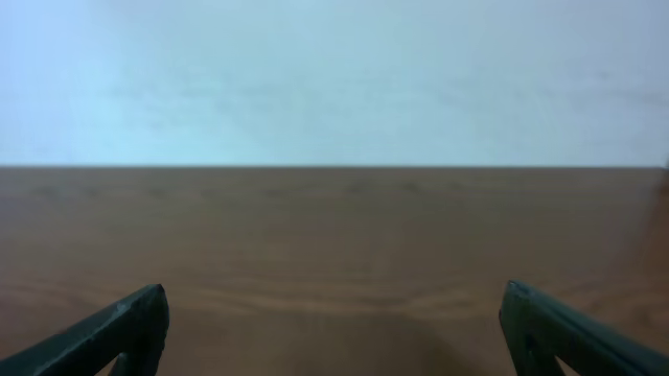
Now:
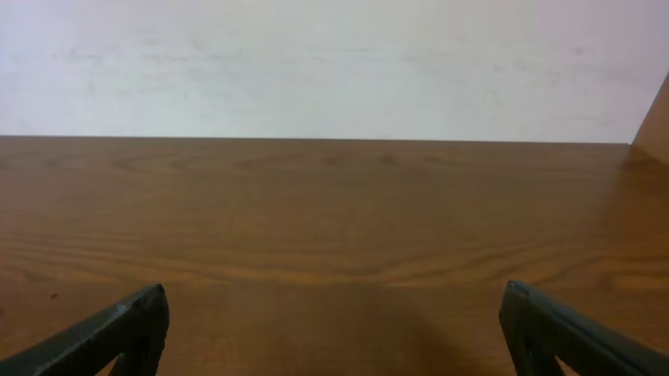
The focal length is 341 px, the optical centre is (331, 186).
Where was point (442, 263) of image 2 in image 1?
[468, 294]
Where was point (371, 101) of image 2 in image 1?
[393, 129]
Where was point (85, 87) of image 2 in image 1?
[123, 121]
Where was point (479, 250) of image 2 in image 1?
[505, 280]
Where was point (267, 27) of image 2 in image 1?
[292, 62]
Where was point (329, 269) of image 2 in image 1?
[354, 299]
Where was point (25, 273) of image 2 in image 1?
[70, 299]
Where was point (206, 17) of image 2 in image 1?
[235, 55]
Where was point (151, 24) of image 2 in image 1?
[184, 63]
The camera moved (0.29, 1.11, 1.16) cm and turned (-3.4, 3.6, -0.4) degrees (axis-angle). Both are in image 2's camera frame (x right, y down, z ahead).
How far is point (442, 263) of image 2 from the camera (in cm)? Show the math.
In image 1: (468, 294)
Lens distortion: small
Corrected for the turn = (468, 294) rotated by (3.4, -3.6, 0.4) degrees = (441, 271)
Disparity in y = 271 - 263 = 8 px, too small to triangulate
Estimated depth ≈ 34.6 cm
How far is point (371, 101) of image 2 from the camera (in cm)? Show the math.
In image 1: (393, 129)
Lens distortion: small
Corrected for the turn = (393, 129) rotated by (3.4, -3.6, 0.4) degrees = (372, 109)
Disparity in y = 109 - 101 = 8 px, too small to triangulate
Estimated depth ≈ 55.8 cm
